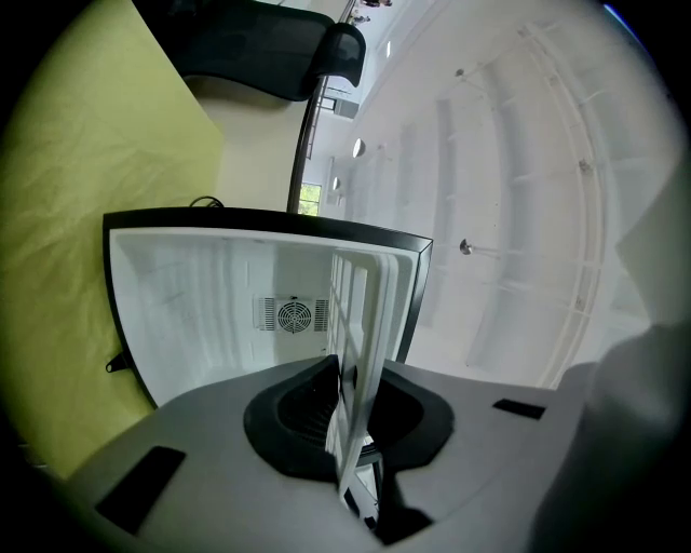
Query: camera to point (x=462, y=213) distance pls
Result: 204.8cm
Query: Guess how far point (x=457, y=349) is from the lens.
Result: 219.3cm
Query: Can you measure point (x=462, y=213) to point (x=247, y=156)?
Result: 268.4cm
Query: Estimate depth: point (x=485, y=180).
Result: 170.1cm
Query: Figure out whether point (x=270, y=137) or point (x=213, y=159) is nearer the camera.
Result: point (x=213, y=159)
Query: For this image, determine the depth of point (x=224, y=186).
Result: 38.2cm
Query: What is the true 3D distance from point (x=213, y=159) to point (x=224, y=186)?
Result: 8.7cm
Query: Range to point (x=247, y=156)?
Result: 37.5cm
